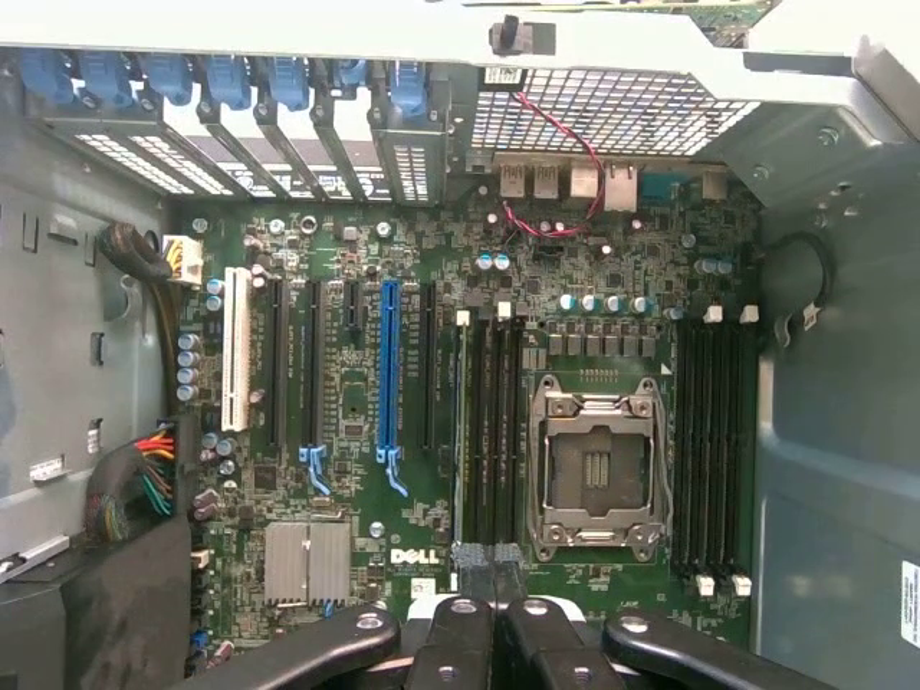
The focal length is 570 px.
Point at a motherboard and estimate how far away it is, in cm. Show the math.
Position in the image: (417, 381)
Edges: (199, 413), (746, 409)
Size in the image = √((746 - 199)² + (413 - 409)²) = 547 px
Real size ≈ 30.4 cm
Depth = focal length × real size / size in the image = 570 × 30.4 / 547 = 31.7 cm
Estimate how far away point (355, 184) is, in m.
0.276
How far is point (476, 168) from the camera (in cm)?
29.0
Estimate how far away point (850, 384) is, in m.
0.251
